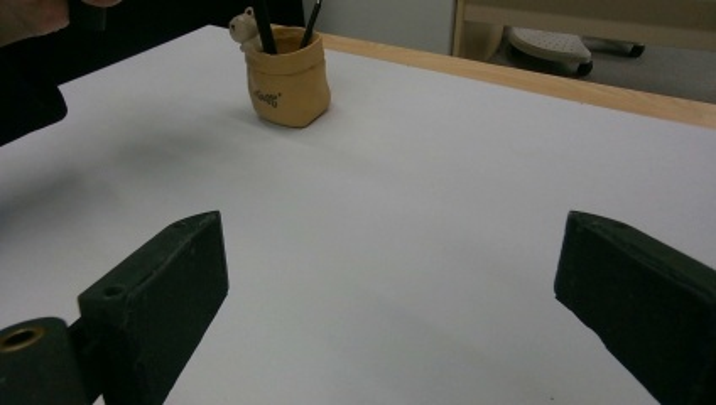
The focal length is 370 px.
Which one is less deep in the scene, the spot at x=520, y=360 or the spot at x=309, y=91?
spot at x=520, y=360

How much greater is the camera distance to the spot at x=368, y=86 than to the spot at x=294, y=139? [cm] Number only.
7.0

What's the depth of the spot at x=569, y=206 in this frame? [cm] Number only.
27.0

